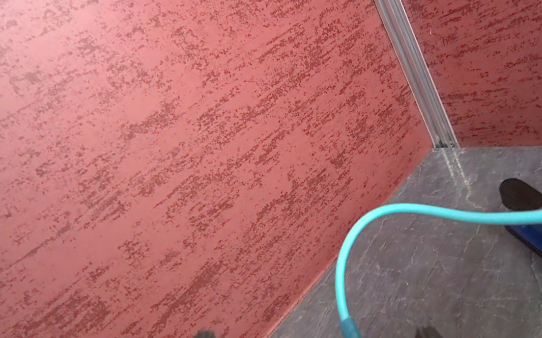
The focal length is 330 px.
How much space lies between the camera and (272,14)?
1.648ft

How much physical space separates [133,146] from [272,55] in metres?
0.230

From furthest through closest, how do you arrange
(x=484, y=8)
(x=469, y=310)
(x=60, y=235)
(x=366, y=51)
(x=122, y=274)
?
(x=366, y=51)
(x=484, y=8)
(x=122, y=274)
(x=60, y=235)
(x=469, y=310)

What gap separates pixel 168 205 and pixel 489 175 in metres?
0.470

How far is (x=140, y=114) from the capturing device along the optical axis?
42.8 cm

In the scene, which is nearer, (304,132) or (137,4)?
(137,4)

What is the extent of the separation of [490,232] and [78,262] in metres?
0.494

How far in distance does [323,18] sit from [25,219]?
0.474m

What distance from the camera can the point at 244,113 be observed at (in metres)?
0.486

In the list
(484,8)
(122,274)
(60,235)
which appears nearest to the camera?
(60,235)

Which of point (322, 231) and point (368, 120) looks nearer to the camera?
point (322, 231)

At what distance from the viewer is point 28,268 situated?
39.0 cm

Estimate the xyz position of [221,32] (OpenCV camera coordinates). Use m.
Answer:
(-0.066, -0.179, 0.468)

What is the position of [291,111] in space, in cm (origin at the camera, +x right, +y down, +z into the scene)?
(3.5, -8.5, 51.9)

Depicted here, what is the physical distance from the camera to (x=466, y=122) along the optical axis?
0.621 meters

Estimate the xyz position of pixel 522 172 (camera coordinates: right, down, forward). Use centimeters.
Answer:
(36.7, 0.5, 43.9)

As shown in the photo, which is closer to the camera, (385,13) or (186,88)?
(186,88)

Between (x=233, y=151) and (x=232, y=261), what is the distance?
5.74 inches

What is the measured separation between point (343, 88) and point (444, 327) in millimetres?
375

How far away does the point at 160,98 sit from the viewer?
437 mm

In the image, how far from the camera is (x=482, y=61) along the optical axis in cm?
52.6

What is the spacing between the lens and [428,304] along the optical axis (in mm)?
370

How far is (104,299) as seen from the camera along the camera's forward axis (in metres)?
0.421
